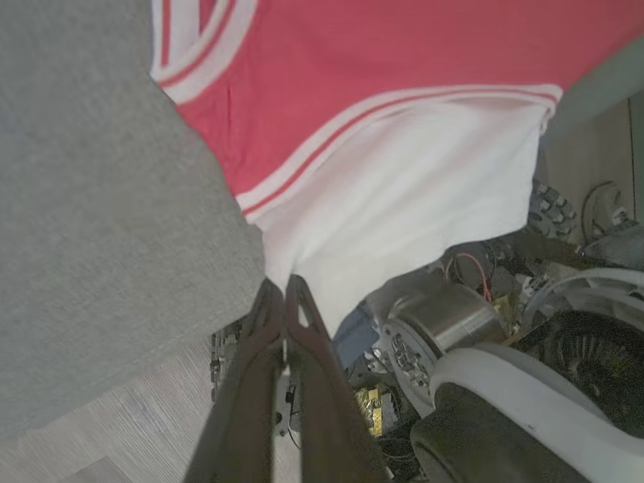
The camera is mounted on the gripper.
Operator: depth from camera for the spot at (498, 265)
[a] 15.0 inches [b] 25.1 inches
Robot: [b]
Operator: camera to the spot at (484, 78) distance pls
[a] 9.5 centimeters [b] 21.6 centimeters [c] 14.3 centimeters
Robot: [b]
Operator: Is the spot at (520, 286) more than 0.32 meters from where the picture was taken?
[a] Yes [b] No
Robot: [a]
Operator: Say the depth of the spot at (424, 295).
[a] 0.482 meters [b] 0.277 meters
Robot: [a]
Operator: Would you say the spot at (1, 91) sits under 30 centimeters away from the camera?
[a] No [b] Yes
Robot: [b]
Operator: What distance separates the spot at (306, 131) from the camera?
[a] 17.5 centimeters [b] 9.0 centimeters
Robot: [a]
